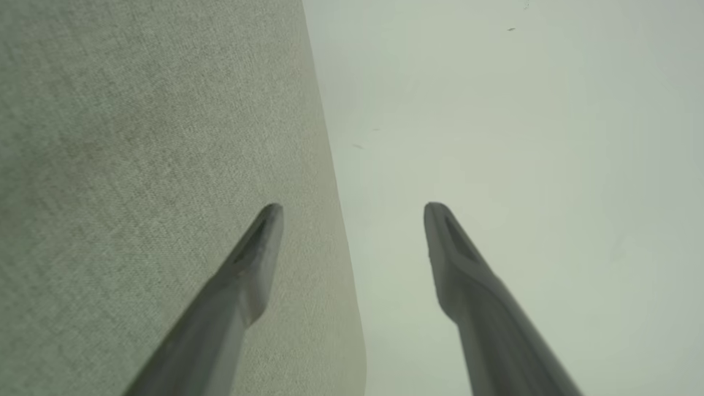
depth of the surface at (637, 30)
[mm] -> approximately 492 mm
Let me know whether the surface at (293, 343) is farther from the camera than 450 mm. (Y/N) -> N
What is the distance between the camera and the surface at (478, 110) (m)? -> approximately 0.583 m
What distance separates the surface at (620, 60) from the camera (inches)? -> approximately 20.3 in
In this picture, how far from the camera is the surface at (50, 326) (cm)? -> approximately 11.2 cm
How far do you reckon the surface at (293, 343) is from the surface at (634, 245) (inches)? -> approximately 26.7 in
